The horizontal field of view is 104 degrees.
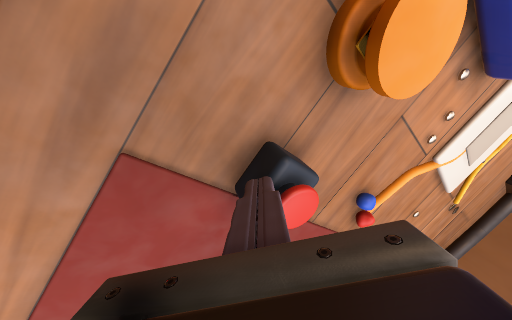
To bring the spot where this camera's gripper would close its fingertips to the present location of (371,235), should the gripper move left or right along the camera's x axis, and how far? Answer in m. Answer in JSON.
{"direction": "right", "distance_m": 0.032}

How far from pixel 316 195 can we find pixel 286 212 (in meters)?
0.032

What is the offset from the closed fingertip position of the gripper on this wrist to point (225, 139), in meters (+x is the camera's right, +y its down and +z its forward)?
(-0.035, -0.048, 0.017)

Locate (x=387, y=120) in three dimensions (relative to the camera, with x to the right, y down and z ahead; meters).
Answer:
(0.183, -0.055, 0.281)

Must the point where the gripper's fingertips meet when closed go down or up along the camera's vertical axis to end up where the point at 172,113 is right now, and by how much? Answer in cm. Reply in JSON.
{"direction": "up", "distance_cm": 6.7}

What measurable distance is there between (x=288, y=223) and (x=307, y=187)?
3.9cm

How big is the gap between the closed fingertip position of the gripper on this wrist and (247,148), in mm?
53

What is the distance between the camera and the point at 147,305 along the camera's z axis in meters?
0.060

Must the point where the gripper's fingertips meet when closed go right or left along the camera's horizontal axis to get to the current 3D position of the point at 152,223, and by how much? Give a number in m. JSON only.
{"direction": "left", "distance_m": 0.110}

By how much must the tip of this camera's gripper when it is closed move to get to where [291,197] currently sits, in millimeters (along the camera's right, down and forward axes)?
(25, 4, -11)

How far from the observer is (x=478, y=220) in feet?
2.342

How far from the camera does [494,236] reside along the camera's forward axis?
0.822 m

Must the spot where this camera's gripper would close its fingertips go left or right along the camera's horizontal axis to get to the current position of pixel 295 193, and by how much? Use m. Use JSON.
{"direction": "right", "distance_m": 0.029}

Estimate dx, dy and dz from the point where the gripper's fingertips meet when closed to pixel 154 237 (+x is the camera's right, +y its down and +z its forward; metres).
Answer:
(-0.113, 0.055, 0.032)

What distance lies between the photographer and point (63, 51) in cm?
12.9

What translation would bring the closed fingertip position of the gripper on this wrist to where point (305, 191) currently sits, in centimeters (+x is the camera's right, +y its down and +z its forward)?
(3.8, 0.0, -0.8)

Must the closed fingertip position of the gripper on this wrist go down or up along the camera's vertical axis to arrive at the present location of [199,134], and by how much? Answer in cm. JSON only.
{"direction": "up", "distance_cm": 5.1}

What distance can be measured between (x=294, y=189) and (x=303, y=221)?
0.042 meters

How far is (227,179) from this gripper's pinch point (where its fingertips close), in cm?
5.5

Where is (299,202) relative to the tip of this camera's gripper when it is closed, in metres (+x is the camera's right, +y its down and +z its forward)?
(0.034, 0.010, -0.004)
